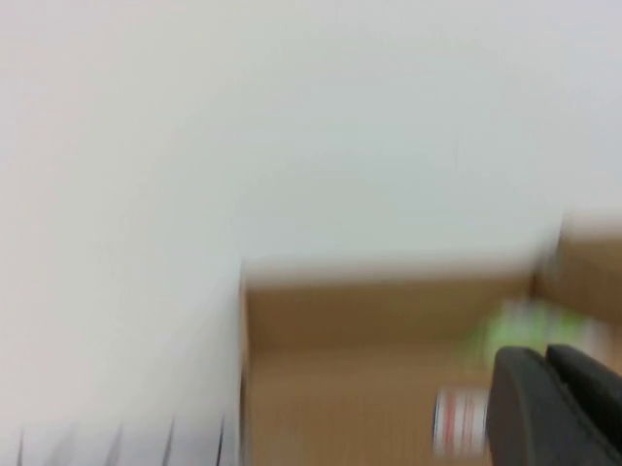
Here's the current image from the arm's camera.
Taking depth into account, what's the distance between the spot at pixel (x=347, y=112) and the spot at pixel (x=242, y=202)? In inches, please.
5 inches
Estimate the camera's range to the spot at pixel (x=476, y=116). In inches, please.
23 inches
What distance is the spot at pixel (x=457, y=216) from the camera at? In inches, please.
24 inches
What distance is the spot at pixel (x=347, y=112) from the camera at? In inches, please.
22 inches
Quick one: depth of the spot at pixel (x=242, y=202)? In inches, please.
23 inches
If I'm looking through this camera, how far away is the spot at pixel (x=586, y=260)? In inches, please.
21 inches
The spot at pixel (x=545, y=59) and the spot at pixel (x=460, y=279): distance? In inches, please.
9 inches
The spot at pixel (x=460, y=279) is how far from the camera? In inches, please.
24 inches
